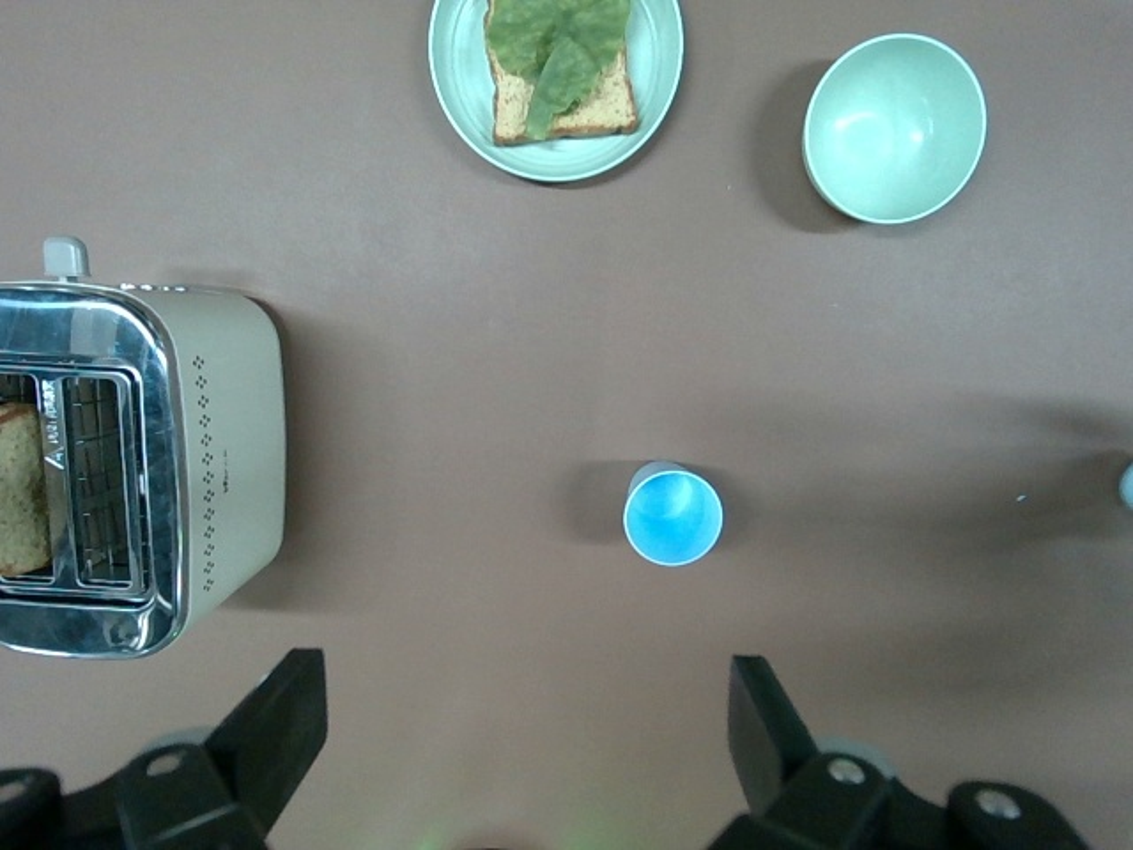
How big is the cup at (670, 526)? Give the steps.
Actual size ~ 8.8 cm
Edge pixels: (662, 565), (684, 468)
Apparent size = sqrt((684 - 662)**2 + (565 - 468)**2) = 99 px
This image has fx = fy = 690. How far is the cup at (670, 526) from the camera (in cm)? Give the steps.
Depth = focal length * actual size / apparent size = 690 * 8.8 / 99 = 61.3 cm
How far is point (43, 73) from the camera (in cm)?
56.5
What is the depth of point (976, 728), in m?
0.65
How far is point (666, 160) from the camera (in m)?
0.57
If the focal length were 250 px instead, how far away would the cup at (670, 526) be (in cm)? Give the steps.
Depth = focal length * actual size / apparent size = 250 * 8.8 / 99 = 22.2 cm
